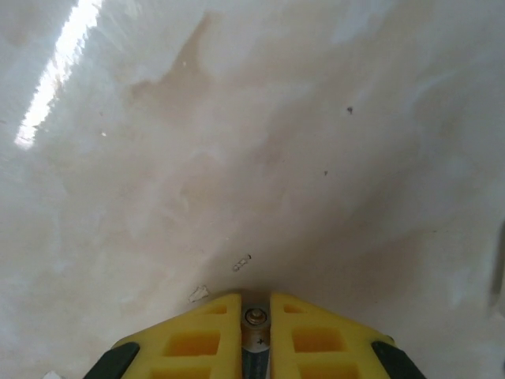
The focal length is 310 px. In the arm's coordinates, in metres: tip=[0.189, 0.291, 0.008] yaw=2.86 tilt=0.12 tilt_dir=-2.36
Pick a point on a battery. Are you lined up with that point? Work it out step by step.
Battery: pixel (255, 319)
Where the gripper would land: (254, 310)
Error right in the picture ≈ 0.000 m
Error up in the picture ≈ 0.000 m
Picture right, in the arm's axes = (cos(yaw), sin(yaw)) = (cos(2.86), sin(2.86)) = (-0.961, 0.278)
Picture up, in the arm's axes = (-sin(yaw), cos(yaw)) = (-0.278, -0.961)
Move = error right × picture right + error up × picture up = 0.000 × (-0.961, 0.278) + 0.000 × (-0.278, -0.961) = (0.000, 0.000) m
Target = tip + move = (0.189, 0.291) + (0.000, 0.000) = (0.189, 0.291) m
Distance to move = √(0.000² + 0.000²) = 0.000 m
Lined up (within 0.02 m)? 0.000 < 0.02, so yes
